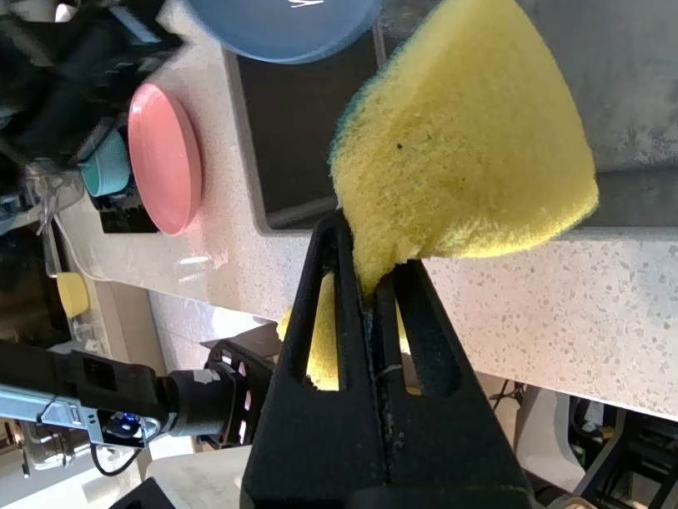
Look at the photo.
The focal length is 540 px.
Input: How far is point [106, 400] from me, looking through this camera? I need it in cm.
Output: ~58.8cm
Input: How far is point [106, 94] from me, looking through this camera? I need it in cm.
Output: ~40.2cm
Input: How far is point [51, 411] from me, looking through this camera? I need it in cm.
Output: ~54.5cm
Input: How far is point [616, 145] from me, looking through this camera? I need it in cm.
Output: ~49.3cm
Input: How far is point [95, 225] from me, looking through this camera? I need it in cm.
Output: ~114.5cm
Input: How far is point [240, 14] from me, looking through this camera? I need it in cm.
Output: ~46.3cm
